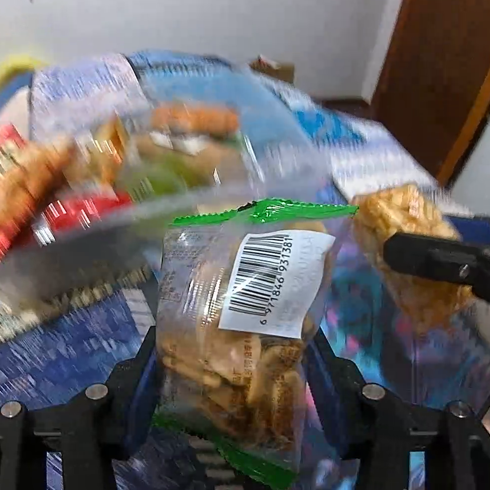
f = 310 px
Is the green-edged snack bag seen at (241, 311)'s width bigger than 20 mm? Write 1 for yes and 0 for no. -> 1
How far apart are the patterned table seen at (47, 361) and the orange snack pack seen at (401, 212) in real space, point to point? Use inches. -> 9.0
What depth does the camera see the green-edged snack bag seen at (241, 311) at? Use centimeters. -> 8.6
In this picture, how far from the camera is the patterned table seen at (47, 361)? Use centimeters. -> 16.6
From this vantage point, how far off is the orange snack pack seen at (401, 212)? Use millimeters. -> 134
